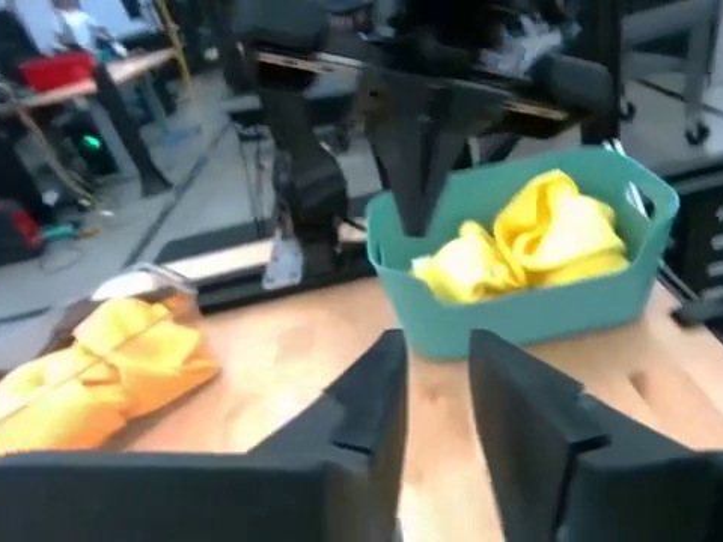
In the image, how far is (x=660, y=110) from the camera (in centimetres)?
283.3

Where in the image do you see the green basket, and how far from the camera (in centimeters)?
(512, 307), 41.4 centimeters

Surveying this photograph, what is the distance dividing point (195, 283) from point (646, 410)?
57.7cm

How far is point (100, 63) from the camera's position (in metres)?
3.83

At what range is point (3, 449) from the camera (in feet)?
1.45

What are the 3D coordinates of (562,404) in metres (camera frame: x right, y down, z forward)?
(0.029, 0.019, 0.068)

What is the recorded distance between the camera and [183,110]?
17.456ft

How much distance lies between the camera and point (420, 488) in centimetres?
37.0

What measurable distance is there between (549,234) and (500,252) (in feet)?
0.16

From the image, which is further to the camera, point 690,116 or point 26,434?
point 690,116

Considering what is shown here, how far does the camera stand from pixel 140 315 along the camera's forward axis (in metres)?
0.53

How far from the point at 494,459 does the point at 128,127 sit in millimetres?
4491

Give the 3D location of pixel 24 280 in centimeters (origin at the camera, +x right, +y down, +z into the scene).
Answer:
(-211.3, 6.3, 320.5)

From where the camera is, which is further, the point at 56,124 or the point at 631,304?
the point at 56,124

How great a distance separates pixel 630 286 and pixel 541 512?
0.40m

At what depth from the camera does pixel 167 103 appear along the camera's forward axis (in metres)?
5.21

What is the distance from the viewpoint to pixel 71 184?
13.544 ft

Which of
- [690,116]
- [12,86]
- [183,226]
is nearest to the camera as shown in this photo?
[690,116]
